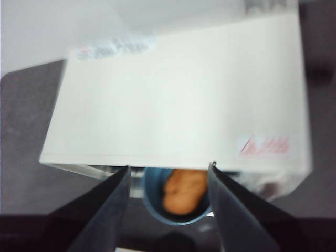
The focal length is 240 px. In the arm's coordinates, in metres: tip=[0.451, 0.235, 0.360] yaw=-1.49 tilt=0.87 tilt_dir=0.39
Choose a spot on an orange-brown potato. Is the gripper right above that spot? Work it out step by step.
Orange-brown potato: at (183, 191)
Spot straight below the gripper: (214, 203)
Offset right in the image ≈ -0.052 m
Offset up in the image ≈ 0.026 m
Image right, in the arm's axes = (cos(yaw), sin(yaw)) = (cos(-1.49), sin(-1.49)) = (0.081, -0.997)
Image up, in the arm's axes = (-sin(yaw), cos(yaw)) = (0.997, 0.081)
Move = offset right × image right + offset up × image up = -0.052 × (0.081, -0.997) + 0.026 × (0.997, 0.081) = (0.022, 0.054) m
New position = tip + move = (0.451, 0.235) + (0.022, 0.054) = (0.473, 0.289) m
Length of the move = √(0.022² + 0.054²) = 0.058 m
Lined up (within 0.02 m)? 0.058 ≥ 0.02, so no
